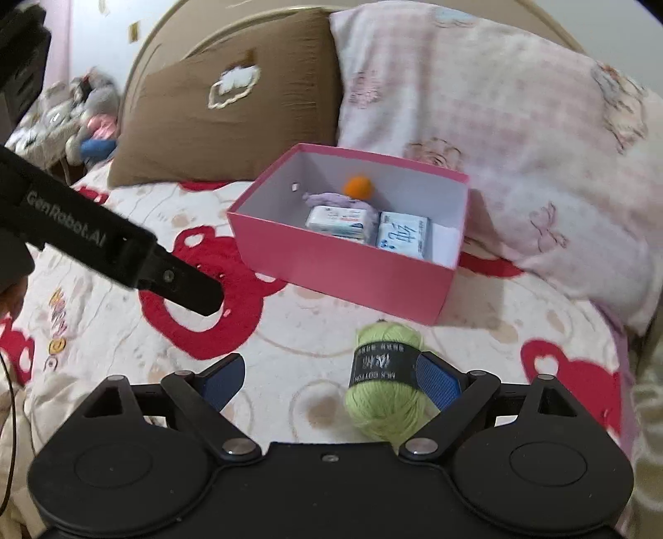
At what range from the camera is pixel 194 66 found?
1.863 ft

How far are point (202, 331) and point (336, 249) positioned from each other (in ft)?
0.666

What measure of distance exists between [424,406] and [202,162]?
61.2 cm

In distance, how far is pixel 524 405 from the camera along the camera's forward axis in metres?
0.067

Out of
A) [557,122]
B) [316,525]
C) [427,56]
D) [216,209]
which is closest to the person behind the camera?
[316,525]

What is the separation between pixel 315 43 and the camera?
0.434 meters

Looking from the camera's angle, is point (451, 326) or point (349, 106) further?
point (349, 106)

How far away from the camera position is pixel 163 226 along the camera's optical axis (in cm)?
53.5

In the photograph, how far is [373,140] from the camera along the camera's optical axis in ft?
1.559

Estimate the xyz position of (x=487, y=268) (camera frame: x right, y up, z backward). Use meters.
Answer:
(0.240, 0.027, -0.424)

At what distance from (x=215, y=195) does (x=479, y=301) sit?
0.520m

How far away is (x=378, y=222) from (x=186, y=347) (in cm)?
33.6

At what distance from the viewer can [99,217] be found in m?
0.074

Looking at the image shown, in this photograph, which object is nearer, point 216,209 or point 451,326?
point 451,326

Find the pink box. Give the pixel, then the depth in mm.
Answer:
(343, 273), 363 mm

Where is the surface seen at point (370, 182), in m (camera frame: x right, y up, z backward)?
(0.066, 0.166, -0.471)

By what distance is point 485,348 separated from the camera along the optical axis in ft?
1.121

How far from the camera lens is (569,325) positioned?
344 millimetres
